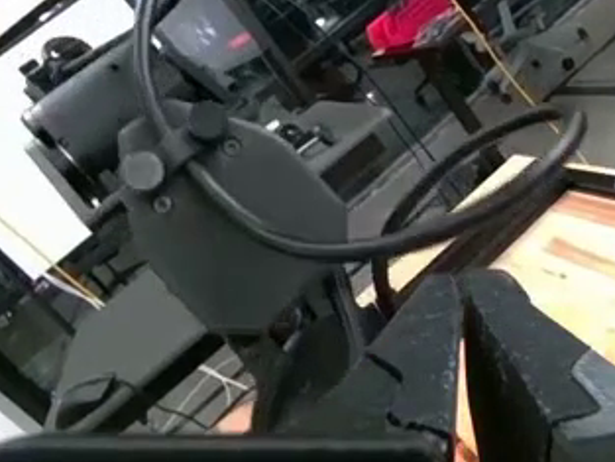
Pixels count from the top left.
**distance from camera to the spot at [425, 372] in centimeters?**
7

**Find the depth of the spot at [10, 164]. Report lengths in centimeters.**
351

**How far away does the spot at [8, 278] sit from the point where this was shot in centimeters?**
369

**Is the spot at [44, 223] in front of the spot at [189, 93], as seen from the camera?**
nope

